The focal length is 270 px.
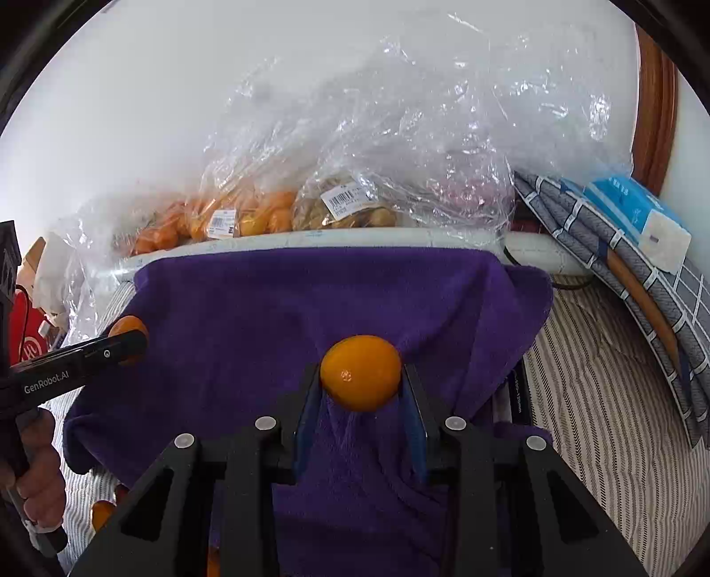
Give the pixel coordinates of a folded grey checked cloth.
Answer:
(621, 249)

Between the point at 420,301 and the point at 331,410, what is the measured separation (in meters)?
0.094

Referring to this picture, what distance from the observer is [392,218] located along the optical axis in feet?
0.821

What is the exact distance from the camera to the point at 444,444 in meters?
0.069

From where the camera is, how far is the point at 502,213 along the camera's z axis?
0.184m

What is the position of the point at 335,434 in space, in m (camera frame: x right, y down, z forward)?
(-0.013, 0.075, 0.141)

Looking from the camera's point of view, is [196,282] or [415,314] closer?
[415,314]

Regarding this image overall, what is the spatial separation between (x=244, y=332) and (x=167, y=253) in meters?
0.159

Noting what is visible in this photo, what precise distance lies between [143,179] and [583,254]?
2.033 feet

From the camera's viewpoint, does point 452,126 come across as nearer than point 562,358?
No

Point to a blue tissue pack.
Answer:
(635, 213)

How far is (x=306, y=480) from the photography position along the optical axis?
126 millimetres

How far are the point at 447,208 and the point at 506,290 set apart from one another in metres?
0.090

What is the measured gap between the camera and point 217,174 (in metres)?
0.311

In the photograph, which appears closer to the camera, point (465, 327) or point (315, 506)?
point (315, 506)

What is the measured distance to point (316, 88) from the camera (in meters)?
0.245

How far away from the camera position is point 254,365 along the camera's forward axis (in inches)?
7.10

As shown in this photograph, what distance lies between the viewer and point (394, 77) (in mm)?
204

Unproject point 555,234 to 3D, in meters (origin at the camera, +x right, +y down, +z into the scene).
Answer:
(0.173, -0.059, 0.191)
